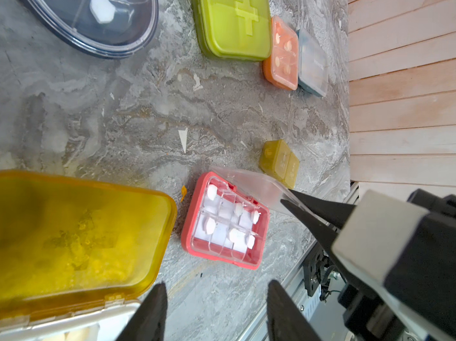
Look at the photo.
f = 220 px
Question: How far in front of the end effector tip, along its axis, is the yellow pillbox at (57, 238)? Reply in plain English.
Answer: 2.9 centimetres in the pointing direction.

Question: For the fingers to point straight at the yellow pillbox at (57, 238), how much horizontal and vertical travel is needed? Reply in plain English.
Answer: It needs 8.9 centimetres to the left and 0.1 centimetres up.

